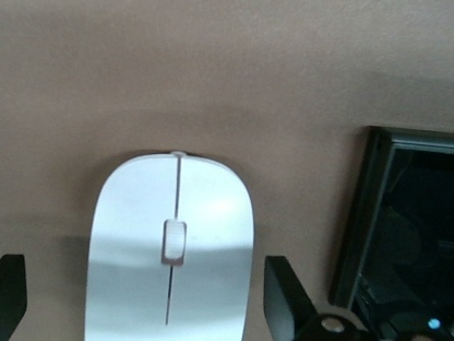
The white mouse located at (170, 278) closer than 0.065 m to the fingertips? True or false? true
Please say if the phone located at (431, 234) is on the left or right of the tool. right
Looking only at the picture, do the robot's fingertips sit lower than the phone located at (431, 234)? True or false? true
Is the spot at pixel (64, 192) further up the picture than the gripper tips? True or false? true
